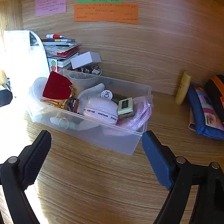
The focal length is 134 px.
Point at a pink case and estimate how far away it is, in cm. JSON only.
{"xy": [100, 110], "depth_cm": 20.7}
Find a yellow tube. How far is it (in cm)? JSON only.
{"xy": [182, 88], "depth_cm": 33.7}
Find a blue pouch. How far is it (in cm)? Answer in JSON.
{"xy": [204, 114], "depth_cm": 23.8}
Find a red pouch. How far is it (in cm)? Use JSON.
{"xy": [57, 86], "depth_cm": 28.0}
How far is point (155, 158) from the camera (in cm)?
8.0
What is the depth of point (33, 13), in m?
0.415
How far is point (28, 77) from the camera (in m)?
0.427
